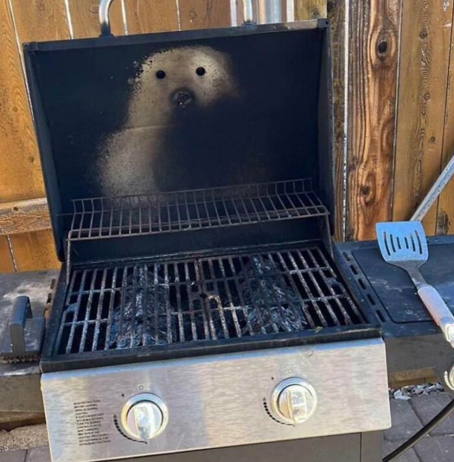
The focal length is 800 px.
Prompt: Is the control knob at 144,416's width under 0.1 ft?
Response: no

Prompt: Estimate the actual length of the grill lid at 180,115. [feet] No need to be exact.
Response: 2

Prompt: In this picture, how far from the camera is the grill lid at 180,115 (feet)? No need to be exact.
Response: 5

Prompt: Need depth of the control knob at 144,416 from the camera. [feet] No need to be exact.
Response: 4

